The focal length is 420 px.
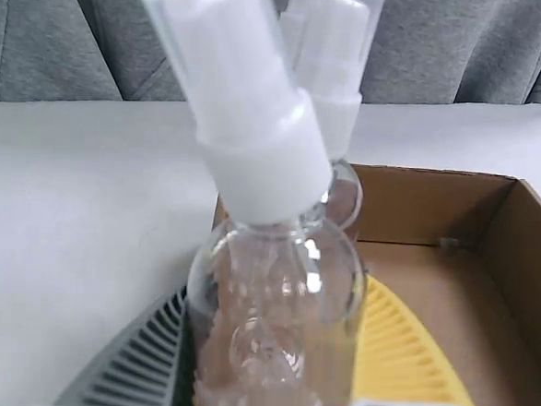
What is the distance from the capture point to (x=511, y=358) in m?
0.201

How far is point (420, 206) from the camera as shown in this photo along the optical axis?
23.4cm

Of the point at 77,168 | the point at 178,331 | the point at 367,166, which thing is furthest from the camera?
the point at 77,168

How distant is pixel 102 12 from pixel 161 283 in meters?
0.226

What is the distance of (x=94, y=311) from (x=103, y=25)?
0.234m

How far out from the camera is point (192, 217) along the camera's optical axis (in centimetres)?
26.7

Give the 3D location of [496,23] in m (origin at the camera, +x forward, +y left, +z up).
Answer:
(0.360, -0.193, 0.153)

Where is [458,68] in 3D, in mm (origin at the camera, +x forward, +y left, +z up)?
(394, -175, 125)

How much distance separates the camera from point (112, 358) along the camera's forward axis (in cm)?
8.8

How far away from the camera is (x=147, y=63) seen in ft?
1.150

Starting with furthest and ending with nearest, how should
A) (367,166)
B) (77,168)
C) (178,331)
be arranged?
(77,168) → (367,166) → (178,331)

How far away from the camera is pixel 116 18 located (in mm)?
325

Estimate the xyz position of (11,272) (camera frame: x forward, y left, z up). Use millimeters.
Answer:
(220, 138, -37)

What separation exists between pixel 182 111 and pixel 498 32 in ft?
0.935

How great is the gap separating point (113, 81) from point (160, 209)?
160mm

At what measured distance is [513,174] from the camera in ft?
1.098

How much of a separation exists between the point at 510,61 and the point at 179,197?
32.2 centimetres

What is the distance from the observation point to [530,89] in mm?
419

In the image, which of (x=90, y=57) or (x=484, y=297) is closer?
(x=484, y=297)

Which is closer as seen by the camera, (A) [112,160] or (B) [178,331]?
(B) [178,331]

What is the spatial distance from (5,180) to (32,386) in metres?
0.165

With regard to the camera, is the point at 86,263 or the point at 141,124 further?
the point at 141,124

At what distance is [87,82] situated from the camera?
35.9 centimetres
